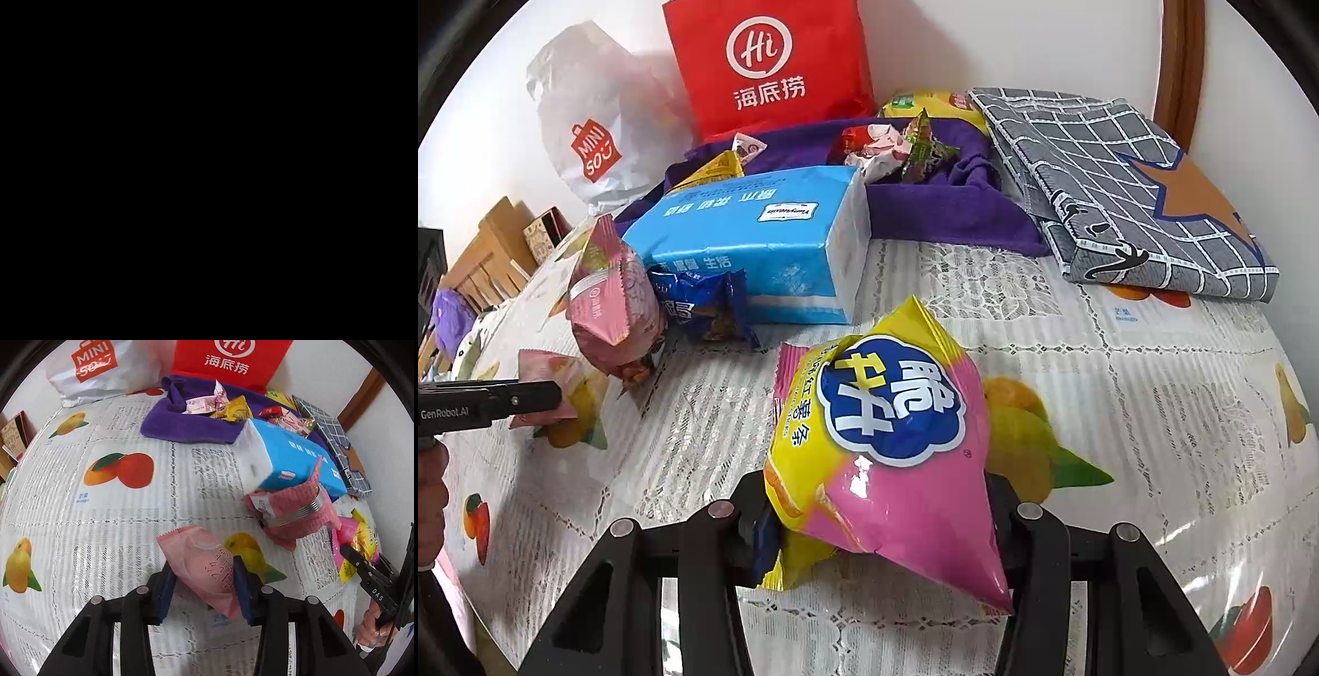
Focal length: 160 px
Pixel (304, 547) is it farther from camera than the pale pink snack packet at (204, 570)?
Yes.
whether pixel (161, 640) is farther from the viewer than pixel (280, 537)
No.
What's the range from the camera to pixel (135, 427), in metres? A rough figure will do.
0.18 m.
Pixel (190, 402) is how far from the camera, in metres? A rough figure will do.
0.20 m.
